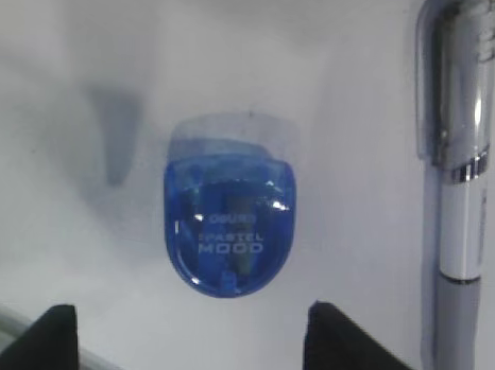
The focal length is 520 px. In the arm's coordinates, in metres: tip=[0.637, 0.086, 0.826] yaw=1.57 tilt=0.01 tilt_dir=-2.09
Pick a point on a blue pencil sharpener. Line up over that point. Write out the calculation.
Blue pencil sharpener: pixel (232, 223)
Spot straight below the gripper: (191, 283)
Error right in the image ~ 0.010 m
Error up in the image ~ 0.018 m
Image right, in the arm's axes = (cos(yaw), sin(yaw)) = (cos(1.57), sin(1.57)) = (0.001, 1.000)
Image up, in the arm's axes = (-sin(yaw), cos(yaw)) = (-1.000, 0.001)
Move = error right * image right + error up * image up = 0.010 * (0.001, 1.000) + 0.018 * (-1.000, 0.001) = (-0.018, 0.010) m
Goal = tip + move = (0.637, 0.086) + (-0.018, 0.010) = (0.619, 0.096) m
Distance to move = sqrt((-0.018)**2 + 0.010**2) = 0.021 m
Lined up before moving (within 0.02 m)? 0.021 >= 0.02, so no
